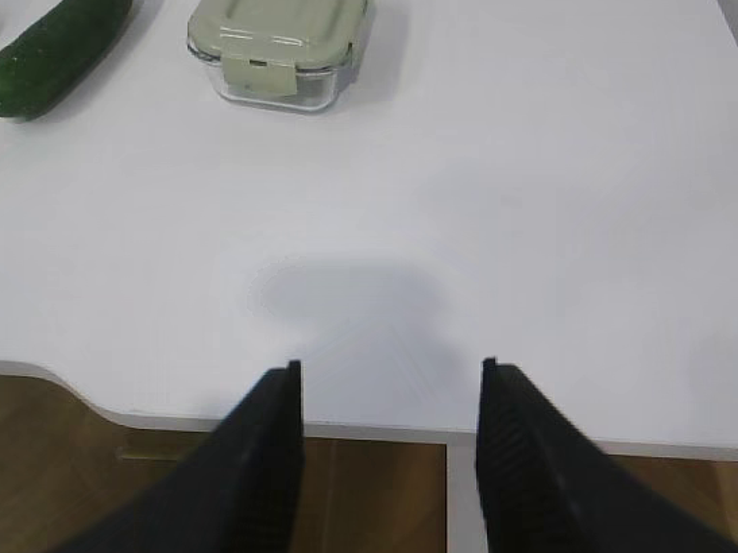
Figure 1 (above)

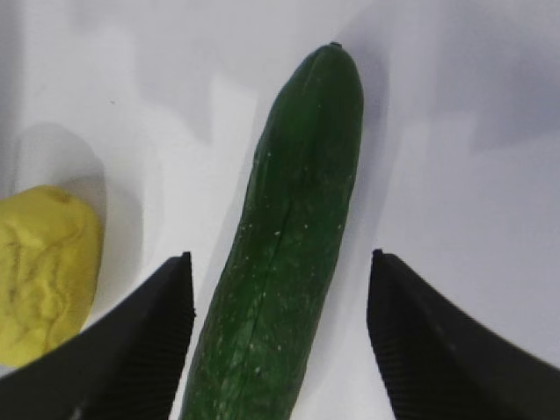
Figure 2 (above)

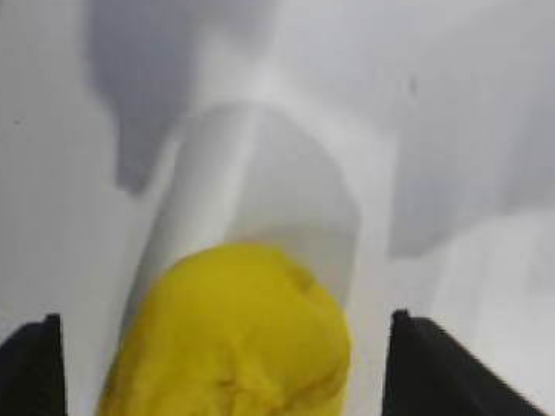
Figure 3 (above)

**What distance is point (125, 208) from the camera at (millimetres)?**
165

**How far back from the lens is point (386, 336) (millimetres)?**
157

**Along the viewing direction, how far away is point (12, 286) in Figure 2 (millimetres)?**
153

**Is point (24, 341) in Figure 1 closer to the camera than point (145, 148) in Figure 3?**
no

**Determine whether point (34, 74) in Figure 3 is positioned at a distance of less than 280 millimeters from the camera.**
yes

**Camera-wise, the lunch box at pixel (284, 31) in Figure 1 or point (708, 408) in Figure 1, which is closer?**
point (708, 408) in Figure 1

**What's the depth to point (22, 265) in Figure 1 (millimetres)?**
360

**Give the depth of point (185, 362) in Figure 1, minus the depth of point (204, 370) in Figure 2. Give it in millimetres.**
178

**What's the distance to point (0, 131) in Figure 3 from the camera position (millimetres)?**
168

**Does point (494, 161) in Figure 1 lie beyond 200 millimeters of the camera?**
yes

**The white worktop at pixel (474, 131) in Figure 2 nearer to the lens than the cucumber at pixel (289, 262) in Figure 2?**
no

